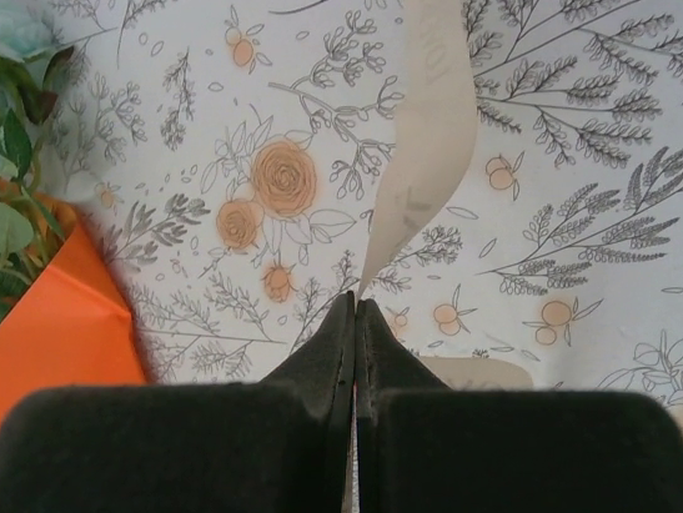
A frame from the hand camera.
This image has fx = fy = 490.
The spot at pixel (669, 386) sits 185 millimetres from the camera.
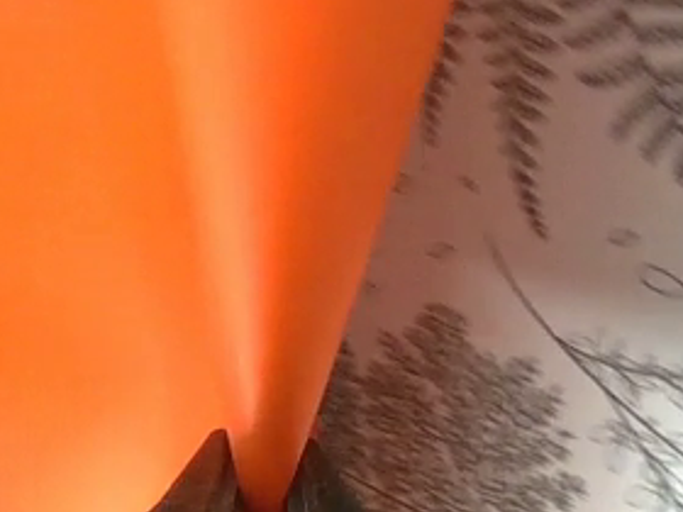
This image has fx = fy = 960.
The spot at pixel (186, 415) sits 184 millimetres from the camera.
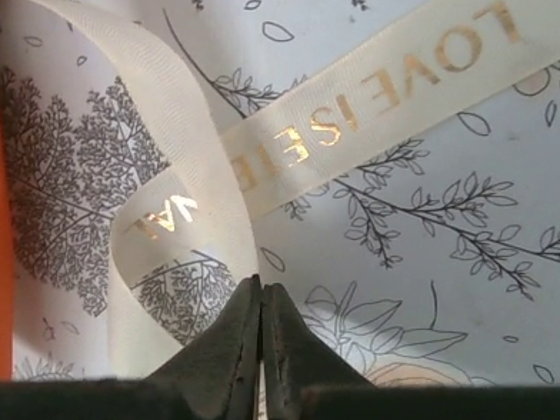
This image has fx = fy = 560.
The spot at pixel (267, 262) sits 156 millimetres from the camera.
